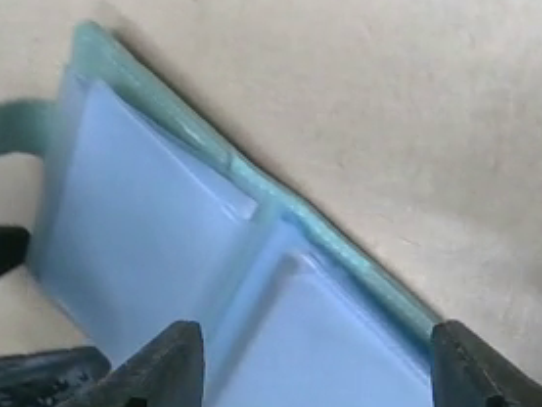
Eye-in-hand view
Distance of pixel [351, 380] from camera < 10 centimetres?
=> No.
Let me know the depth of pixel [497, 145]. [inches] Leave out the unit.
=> 6.0
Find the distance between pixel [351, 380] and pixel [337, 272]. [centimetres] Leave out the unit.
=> 2.8
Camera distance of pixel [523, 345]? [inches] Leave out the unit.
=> 6.4
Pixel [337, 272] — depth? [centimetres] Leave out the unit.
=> 18.2
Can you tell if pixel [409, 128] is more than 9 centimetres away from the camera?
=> Yes.
